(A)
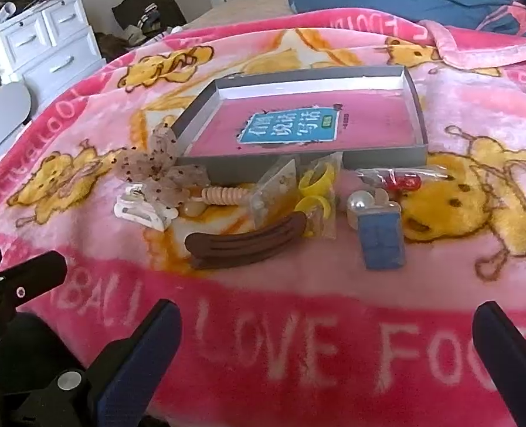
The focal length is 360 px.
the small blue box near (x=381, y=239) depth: 251 mm
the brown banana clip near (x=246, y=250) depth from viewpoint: 303 mm
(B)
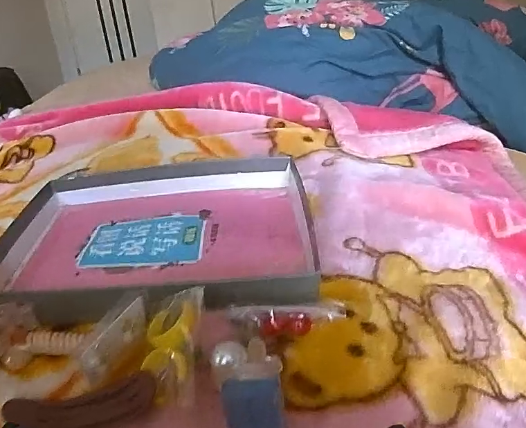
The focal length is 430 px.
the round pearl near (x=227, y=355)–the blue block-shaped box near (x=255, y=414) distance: 52 mm
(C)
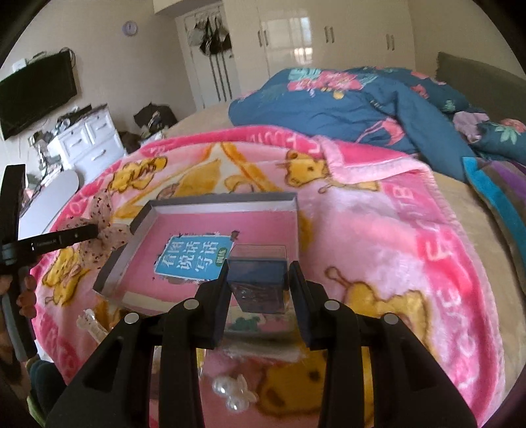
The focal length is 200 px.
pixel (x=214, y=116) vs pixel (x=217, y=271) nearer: Pixel (x=217, y=271)
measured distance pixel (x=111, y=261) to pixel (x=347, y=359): 360 mm
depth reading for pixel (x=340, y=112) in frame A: 459 mm
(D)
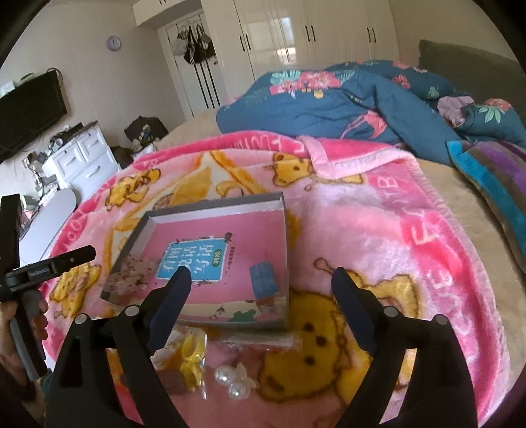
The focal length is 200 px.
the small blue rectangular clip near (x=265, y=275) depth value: 243 mm
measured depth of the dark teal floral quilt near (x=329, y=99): 452 mm
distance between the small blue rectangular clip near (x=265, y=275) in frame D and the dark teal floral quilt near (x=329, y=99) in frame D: 472 mm
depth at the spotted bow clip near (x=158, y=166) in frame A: 352 mm
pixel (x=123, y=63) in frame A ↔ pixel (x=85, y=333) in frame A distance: 694 mm
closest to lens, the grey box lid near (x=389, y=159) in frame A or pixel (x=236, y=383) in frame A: Pixel (x=236, y=383) in frame A
